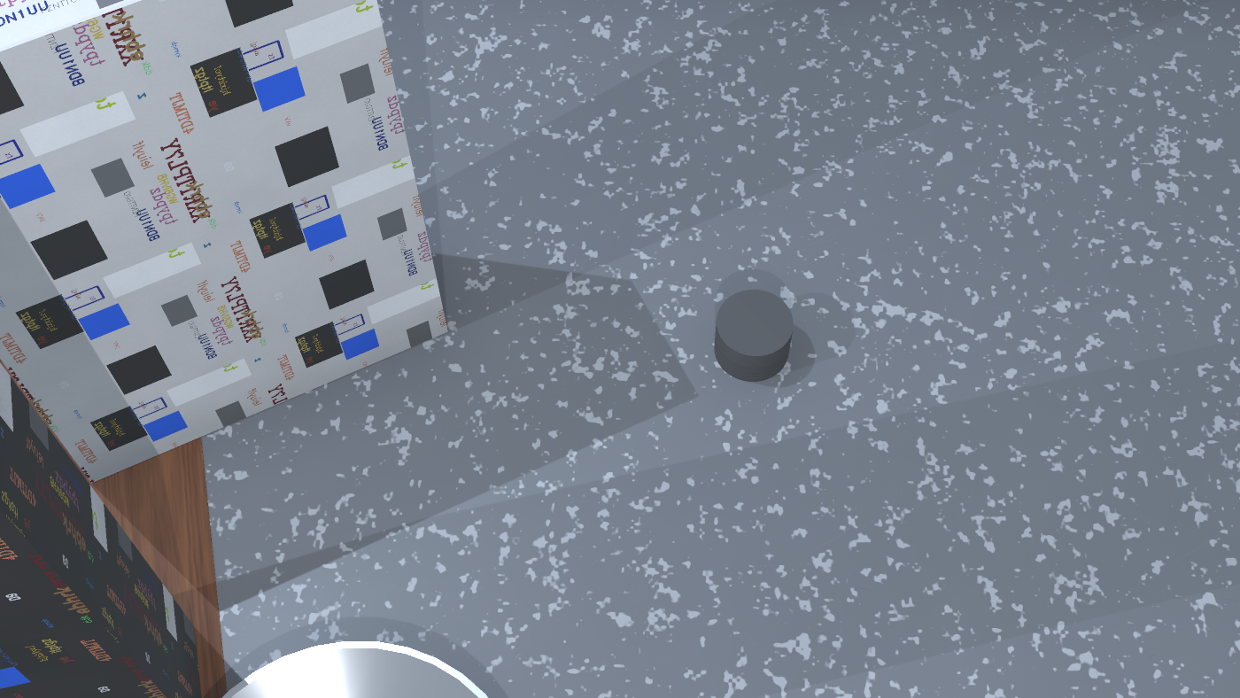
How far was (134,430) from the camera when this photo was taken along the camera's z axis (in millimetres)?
735

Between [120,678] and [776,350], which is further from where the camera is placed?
[776,350]

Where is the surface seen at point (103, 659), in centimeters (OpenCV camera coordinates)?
(-18.9, 11.4, 58.6)

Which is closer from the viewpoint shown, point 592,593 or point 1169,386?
point 592,593

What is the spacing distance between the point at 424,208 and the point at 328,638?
23.3cm

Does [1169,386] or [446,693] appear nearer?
[446,693]

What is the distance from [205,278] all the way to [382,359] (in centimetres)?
13.5

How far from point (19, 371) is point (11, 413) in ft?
0.55

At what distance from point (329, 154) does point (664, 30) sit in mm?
301

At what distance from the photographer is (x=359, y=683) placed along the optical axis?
692mm

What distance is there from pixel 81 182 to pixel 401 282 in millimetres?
182

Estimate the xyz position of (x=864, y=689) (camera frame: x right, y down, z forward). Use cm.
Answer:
(10.7, 15.0, 70.3)

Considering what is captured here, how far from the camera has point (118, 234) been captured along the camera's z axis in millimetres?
618

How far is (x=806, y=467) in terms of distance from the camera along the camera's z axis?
2.478 feet

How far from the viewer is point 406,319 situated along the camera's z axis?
76.5 cm

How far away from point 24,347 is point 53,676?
0.455ft

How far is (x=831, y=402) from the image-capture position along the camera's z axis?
2.531ft

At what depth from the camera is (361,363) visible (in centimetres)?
77.9

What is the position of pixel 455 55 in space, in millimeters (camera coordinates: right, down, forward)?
(-90, -161, 878)

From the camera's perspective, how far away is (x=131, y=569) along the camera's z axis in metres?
0.62

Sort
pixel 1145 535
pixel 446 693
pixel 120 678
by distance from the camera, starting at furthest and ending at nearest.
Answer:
1. pixel 1145 535
2. pixel 446 693
3. pixel 120 678

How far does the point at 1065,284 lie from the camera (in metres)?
0.80

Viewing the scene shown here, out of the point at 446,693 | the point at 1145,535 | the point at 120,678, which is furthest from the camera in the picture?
the point at 1145,535
